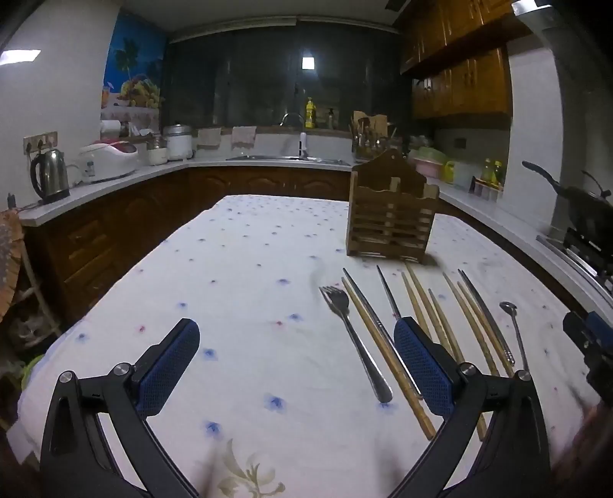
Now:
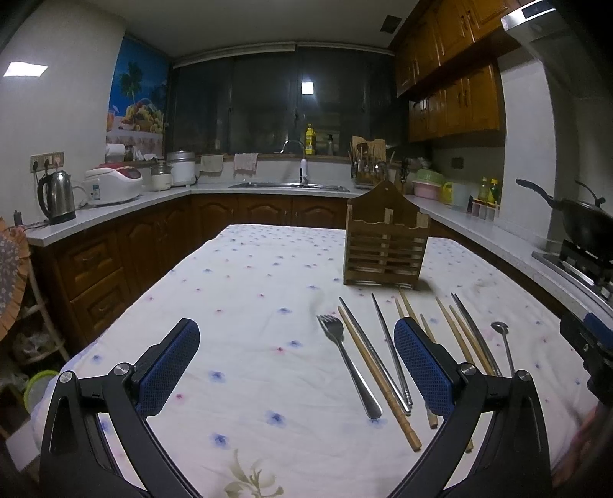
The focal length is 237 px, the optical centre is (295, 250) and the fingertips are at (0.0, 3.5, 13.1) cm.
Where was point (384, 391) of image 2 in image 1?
[395, 372]
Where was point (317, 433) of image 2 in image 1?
[321, 419]
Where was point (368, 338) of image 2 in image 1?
[375, 311]
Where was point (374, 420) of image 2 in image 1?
[385, 404]
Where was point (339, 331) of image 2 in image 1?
[344, 304]
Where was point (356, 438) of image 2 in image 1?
[364, 426]
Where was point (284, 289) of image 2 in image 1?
[283, 259]
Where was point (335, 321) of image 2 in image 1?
[340, 293]
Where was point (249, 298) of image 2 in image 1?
[246, 268]
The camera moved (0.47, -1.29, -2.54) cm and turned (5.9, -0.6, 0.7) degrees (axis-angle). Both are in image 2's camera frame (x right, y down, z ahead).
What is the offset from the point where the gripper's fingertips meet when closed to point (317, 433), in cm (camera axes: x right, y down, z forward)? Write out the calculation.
Match in image 1: (321, 419)
Lens distortion: too large to triangulate
Estimated depth ≈ 15.1 cm
Right of the camera ≈ 1.8 cm
Down from the camera ≈ 15.1 cm
Offset = (right, down, depth) − fingertips = (1.8, 15.1, 15.1) − (0.0, 3.5, 13.1) = (1.8, 11.6, 2.0) cm
Is that point where the fingertips would close? no
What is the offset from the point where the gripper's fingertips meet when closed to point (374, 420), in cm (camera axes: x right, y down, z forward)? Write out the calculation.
Match in image 1: (385, 404)
Lens distortion: significant, but it mostly cancels in the depth
With the camera's turn undone = (385, 404) rotated by (-5.9, 0.6, -0.7) degrees = (397, 441)
Parallax in x = 397 − 374 = 23 px
Pixels from centre = 397 − 295 = 102 px
Depth = (focal length × move right − pixels from centre × move ahead) ÷ parallax = (237 × 0.47 − 102 × (-2.54)) ÷ 23 = (111.39 − (-259.08)) ÷ 23 = 370.47 ÷ 23 = 16.1 cm
Right of the camera ≈ 7.1 cm
Down from the camera ≈ 15.0 cm
Offset = (right, down, depth) − fingertips = (7.1, 15.0, 16.1) − (0.0, 3.5, 13.1) = (7.1, 11.5, 3.0) cm
Is that point where the fingertips would close? no
